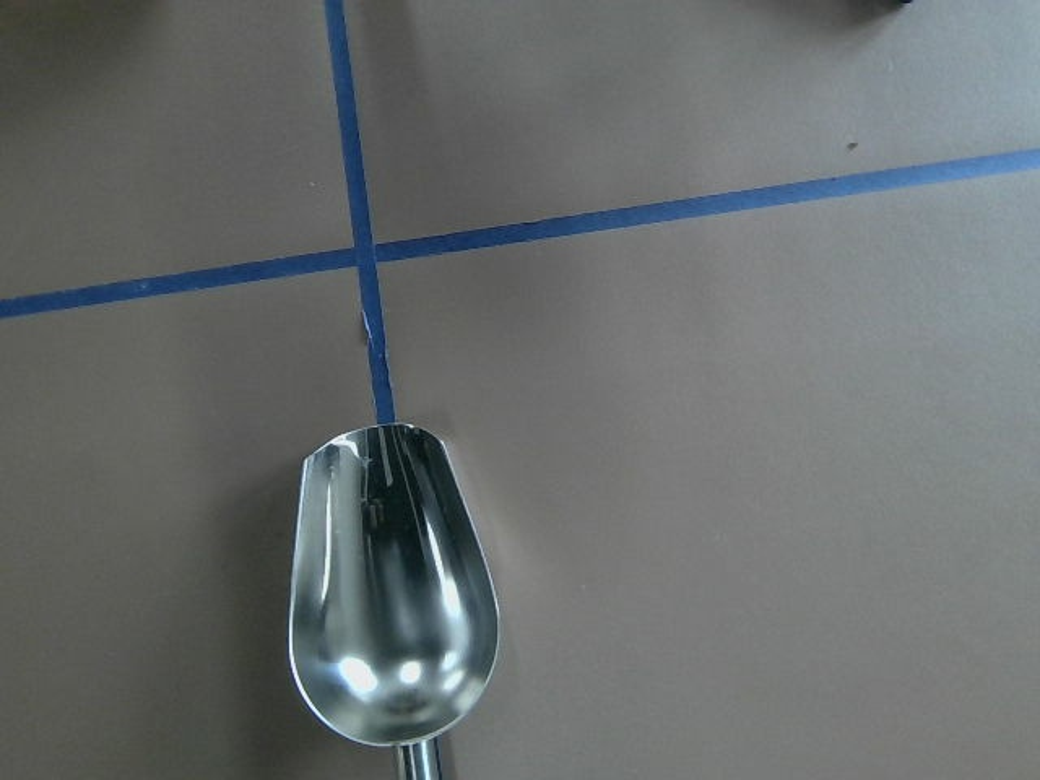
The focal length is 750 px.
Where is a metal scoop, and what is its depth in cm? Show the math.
Pixel: (392, 602)
Endpoints: (393, 424), (393, 745)
Apparent size = 745 − 424 = 321 px
True size ≈ 14.7 cm
Depth = focal length × true size ÷ apparent size = 750 × 14.7 ÷ 321 = 34.3 cm
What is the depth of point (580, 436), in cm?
38.6
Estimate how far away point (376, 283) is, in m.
0.392
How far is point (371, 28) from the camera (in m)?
0.398
